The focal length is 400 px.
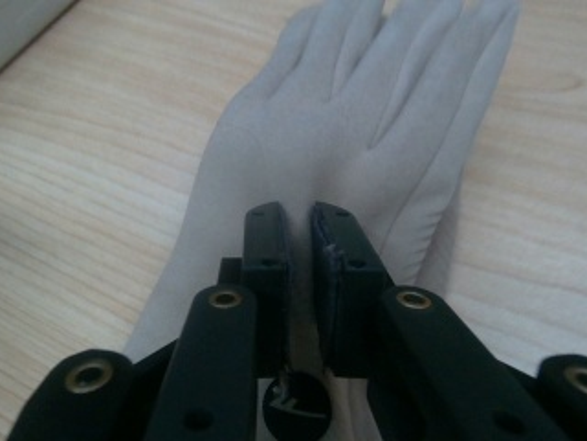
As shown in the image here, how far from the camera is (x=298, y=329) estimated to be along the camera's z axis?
0.084 metres

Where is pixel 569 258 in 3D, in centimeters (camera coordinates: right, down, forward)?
(9.2, 1.3, 14.3)

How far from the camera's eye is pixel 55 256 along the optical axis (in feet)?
0.496

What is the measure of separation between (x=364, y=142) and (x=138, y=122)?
12.6 cm

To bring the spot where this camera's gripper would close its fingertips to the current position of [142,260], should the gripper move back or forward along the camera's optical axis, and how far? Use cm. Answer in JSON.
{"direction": "forward", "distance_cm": 3.6}

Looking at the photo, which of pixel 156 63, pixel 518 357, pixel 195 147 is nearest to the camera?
pixel 518 357

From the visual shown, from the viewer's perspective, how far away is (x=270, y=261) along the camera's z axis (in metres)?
0.076

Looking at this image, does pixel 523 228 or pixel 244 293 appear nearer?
pixel 244 293

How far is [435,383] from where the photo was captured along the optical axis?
53mm

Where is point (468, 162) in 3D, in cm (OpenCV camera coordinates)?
(6.8, -2.3, 16.3)

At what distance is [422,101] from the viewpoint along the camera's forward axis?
104mm

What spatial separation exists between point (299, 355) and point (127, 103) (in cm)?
16.2

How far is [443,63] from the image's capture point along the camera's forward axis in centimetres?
10.6

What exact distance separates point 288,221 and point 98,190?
0.109m

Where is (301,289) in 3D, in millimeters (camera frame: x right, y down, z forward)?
(2, 15, 90)

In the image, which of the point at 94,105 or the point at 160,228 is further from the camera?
the point at 94,105

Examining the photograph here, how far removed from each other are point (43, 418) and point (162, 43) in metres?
0.209

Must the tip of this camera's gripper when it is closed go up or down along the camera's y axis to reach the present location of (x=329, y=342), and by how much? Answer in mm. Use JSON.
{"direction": "down", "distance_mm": 17}

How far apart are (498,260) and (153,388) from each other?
0.408 ft

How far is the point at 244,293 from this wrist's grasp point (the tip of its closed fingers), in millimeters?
44

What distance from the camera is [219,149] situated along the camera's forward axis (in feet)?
0.371

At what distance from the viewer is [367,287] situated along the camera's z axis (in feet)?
0.243

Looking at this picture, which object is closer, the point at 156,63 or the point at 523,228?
the point at 523,228

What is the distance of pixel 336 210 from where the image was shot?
0.094 meters

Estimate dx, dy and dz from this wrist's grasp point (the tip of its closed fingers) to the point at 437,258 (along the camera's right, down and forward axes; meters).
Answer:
(0.050, 0.006, 0.027)

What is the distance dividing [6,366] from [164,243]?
2.73 inches

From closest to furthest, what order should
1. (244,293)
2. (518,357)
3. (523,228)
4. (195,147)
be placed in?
(244,293), (518,357), (523,228), (195,147)
